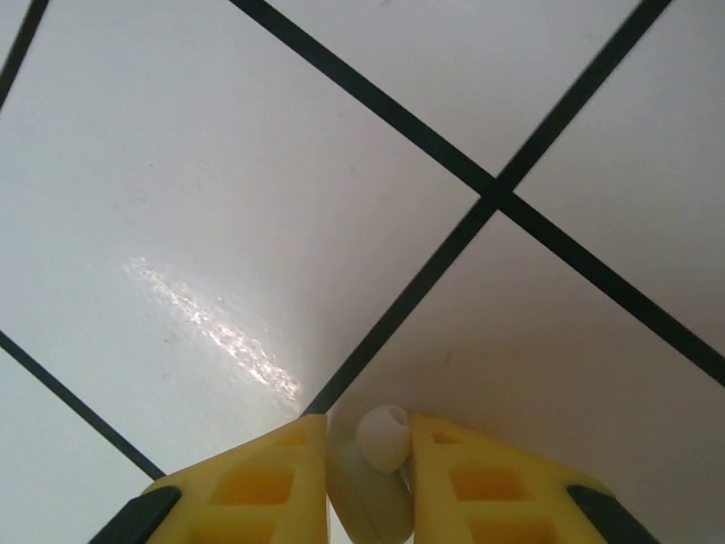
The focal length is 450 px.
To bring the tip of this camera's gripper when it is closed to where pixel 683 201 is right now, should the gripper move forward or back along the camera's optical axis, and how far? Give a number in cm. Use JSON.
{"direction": "back", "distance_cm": 1.8}

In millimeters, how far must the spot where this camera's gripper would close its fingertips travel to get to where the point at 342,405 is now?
10

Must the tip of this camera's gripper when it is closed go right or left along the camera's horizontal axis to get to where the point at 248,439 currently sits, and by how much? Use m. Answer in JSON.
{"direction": "left", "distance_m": 0.028}

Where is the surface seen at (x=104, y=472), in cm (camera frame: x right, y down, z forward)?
(-6.5, 4.9, 11.2)

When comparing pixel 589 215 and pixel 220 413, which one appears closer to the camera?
pixel 589 215

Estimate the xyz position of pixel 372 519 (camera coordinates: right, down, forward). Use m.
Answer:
(0.002, 0.046, 0.083)

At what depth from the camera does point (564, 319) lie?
0.272 ft

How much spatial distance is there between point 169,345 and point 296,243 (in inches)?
1.55

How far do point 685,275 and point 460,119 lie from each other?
0.048 meters

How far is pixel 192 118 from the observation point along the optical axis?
0.091m

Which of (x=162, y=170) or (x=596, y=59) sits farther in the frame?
(x=162, y=170)

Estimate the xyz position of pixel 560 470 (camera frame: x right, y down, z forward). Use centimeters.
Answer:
(3.0, 2.9, 6.7)

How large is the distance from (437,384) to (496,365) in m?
0.012

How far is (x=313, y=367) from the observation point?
0.312 ft

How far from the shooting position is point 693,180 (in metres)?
0.075

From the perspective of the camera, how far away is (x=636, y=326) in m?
0.081

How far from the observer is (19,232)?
10.5 cm

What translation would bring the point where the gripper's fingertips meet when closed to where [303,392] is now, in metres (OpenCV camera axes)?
(-0.015, -0.009, 0.004)

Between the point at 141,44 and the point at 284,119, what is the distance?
35mm

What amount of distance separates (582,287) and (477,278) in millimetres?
19

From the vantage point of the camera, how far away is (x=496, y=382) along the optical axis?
0.088m

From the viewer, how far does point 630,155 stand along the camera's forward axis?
0.076 meters

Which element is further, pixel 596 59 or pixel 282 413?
pixel 282 413

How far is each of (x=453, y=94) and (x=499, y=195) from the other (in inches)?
0.78

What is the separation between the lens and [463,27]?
7.8 cm
